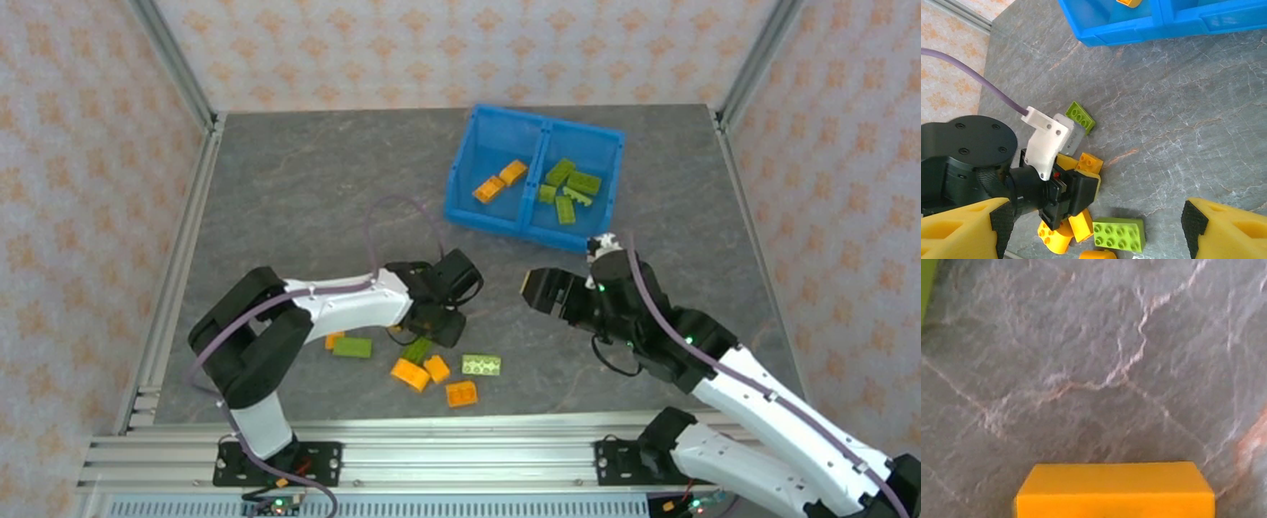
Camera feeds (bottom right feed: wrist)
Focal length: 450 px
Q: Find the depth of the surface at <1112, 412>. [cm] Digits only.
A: 8.7
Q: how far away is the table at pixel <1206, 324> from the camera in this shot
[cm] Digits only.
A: 8.4
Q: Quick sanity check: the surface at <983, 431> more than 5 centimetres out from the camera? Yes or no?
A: Yes.
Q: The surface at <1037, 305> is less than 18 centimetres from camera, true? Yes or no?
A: Yes.
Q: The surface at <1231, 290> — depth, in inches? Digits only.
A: 3.3
